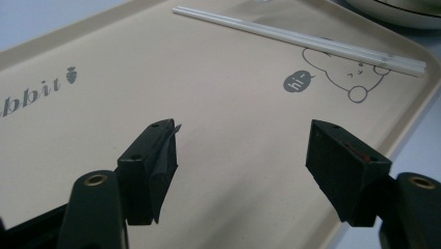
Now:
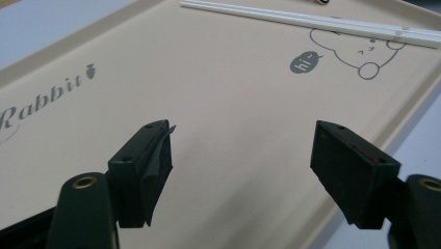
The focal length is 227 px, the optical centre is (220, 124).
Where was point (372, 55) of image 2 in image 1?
[361, 79]
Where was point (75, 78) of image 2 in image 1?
[53, 81]
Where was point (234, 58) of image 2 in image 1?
[227, 72]
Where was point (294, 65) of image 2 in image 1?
[288, 84]
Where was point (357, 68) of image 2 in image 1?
[347, 91]
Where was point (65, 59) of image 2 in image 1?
[41, 59]
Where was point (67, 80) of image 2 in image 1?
[43, 83]
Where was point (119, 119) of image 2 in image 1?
[102, 131]
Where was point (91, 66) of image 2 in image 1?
[72, 70]
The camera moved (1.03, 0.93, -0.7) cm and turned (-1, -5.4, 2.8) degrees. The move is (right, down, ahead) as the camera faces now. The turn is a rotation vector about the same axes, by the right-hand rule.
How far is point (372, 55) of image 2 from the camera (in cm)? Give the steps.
Match in image 1: (361, 79)
Lens distortion: small
Corrected for the turn = (361, 79) rotated by (1, 5.4, -2.8) degrees = (391, 64)
Shift in x = 391 - 372 = 19 px
Pixels from centre = 391 - 220 = 171 px
Depth = (focal length * move right - pixels from centre * move ahead) / shift = (227 * 1.03 - 171 * (-0.7)) / 19 = (233.81 - (-119.7)) / 19 = 353.51 / 19 = 18.6 cm
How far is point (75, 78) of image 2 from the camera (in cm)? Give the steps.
Match in image 1: (53, 81)
Lens distortion: small
Corrected for the turn = (53, 81) rotated by (1, 5.4, -2.8) degrees = (82, 87)
Shift in y = 87 - 78 = 9 px, too small to triangulate
Estimated depth: about 20.5 cm
